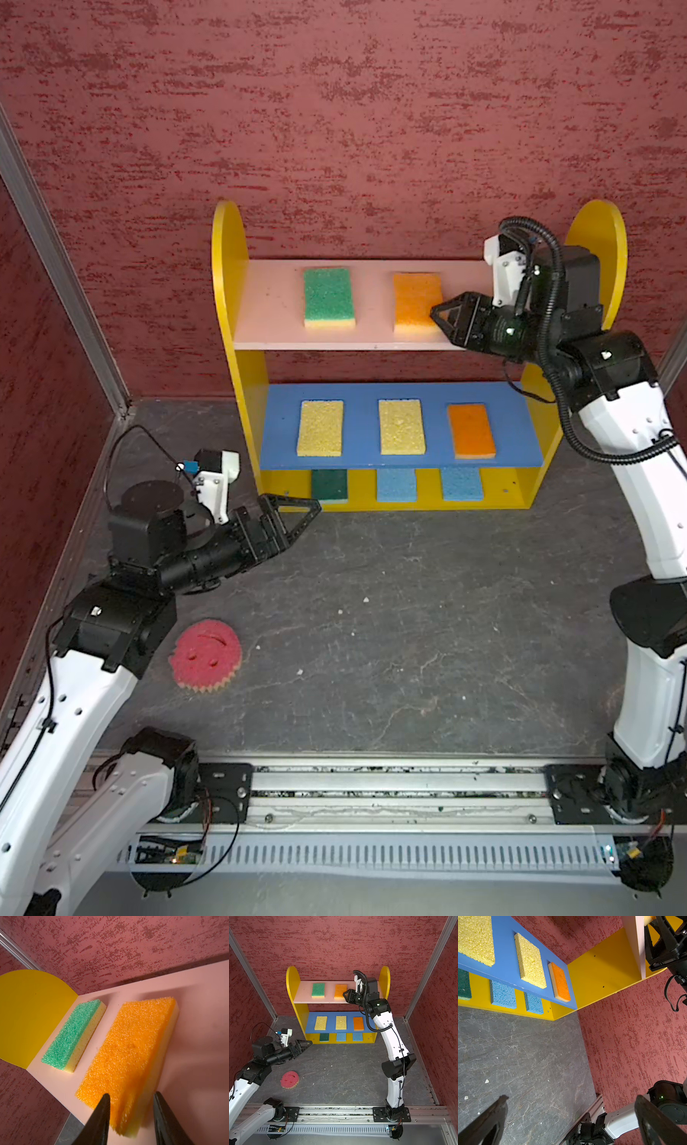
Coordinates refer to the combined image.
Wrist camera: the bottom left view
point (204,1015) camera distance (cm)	11
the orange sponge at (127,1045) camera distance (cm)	13
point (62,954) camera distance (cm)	46
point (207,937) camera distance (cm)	21
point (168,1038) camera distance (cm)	12
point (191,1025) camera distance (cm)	12
